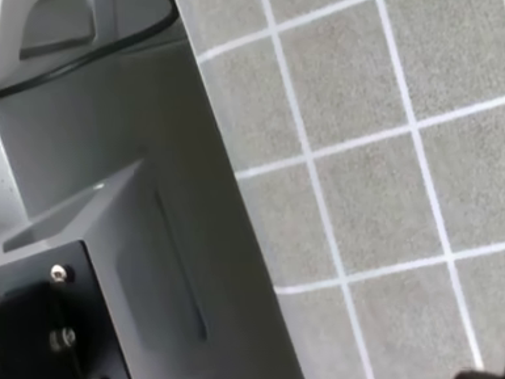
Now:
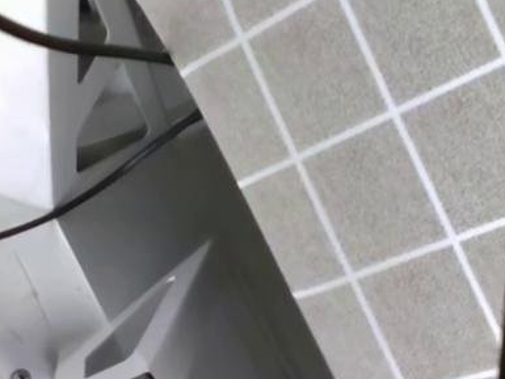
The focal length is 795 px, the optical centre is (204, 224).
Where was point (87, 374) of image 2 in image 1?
[7, 250]
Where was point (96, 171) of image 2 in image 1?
[39, 63]
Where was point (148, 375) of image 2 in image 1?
[82, 243]
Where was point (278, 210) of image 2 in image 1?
[244, 85]
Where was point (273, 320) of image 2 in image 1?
[188, 254]
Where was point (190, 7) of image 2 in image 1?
out of view
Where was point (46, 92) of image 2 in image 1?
out of view
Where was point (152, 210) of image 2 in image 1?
[86, 120]
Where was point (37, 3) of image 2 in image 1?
out of view
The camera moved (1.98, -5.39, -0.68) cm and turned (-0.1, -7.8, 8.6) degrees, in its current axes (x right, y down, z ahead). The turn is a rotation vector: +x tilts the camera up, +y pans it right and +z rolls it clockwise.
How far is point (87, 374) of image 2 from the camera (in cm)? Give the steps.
In image 1: (7, 250)
Lens distortion: small
Corrected for the turn = (7, 250) rotated by (0.1, 7.8, -8.6) degrees = (124, 269)
Shift in y = 269 - 374 = -105 px
Pixels from centre = 269 - 224 = 45 px
Depth = (focal length · move down - pixels from centre · move ahead) / shift = (795 · (-5.39) - 45 · (-0.68)) / (-105) = (-4285.05 - (-30.6)) / (-105) = -4254.45 / (-105) = 40.5 cm
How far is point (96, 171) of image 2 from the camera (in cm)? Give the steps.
In image 1: (39, 63)
Lens distortion: small
Corrected for the turn = (39, 63) rotated by (0.1, 7.8, -8.6) degrees = (127, 83)
Shift in y = 83 - 171 = -88 px
Pixels from centre = 83 - 224 = -141 px
Depth = (focal length · move down - pixels from centre · move ahead) / shift = (795 · (-5.39) - (-141) · (-0.68)) / (-88) = (-4285.05 - 95.88) / (-88) = -4380.93 / (-88) = 49.8 cm
